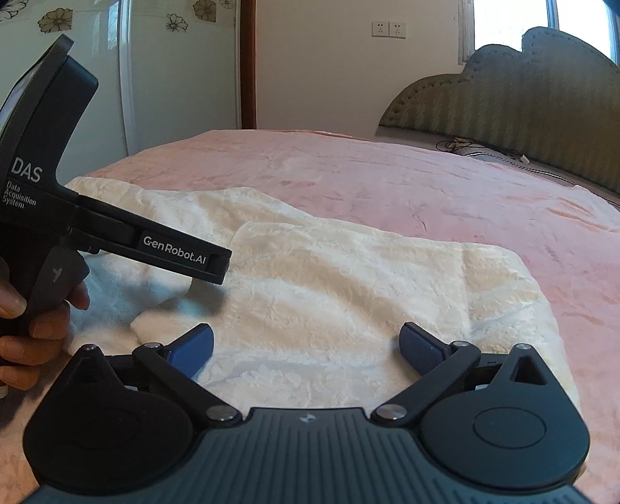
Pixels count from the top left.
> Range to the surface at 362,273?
19.5 centimeters from the camera.
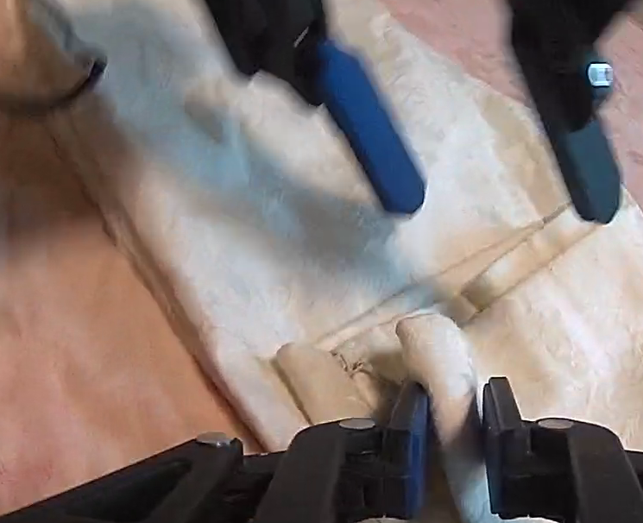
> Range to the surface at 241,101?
26.2 centimeters from the camera.
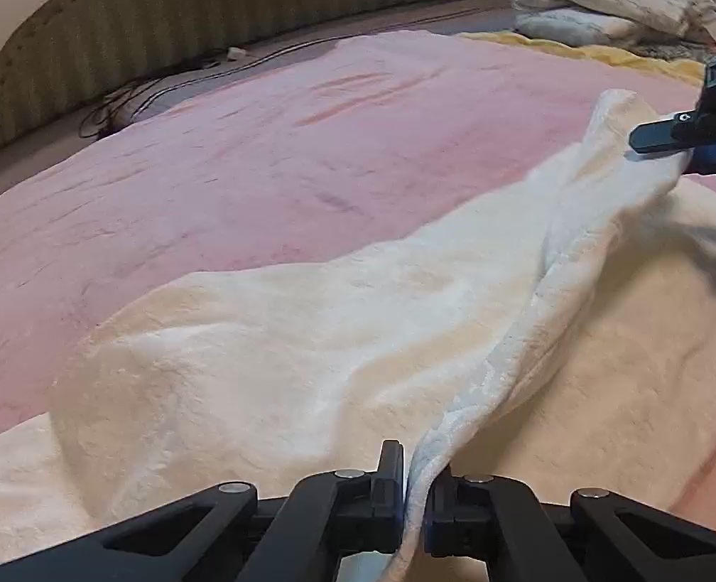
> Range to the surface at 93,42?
121.7 centimeters from the camera.
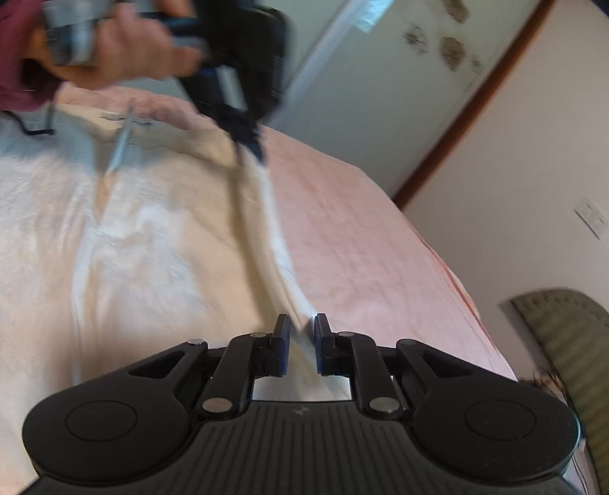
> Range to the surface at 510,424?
4.3 centimeters from the camera.
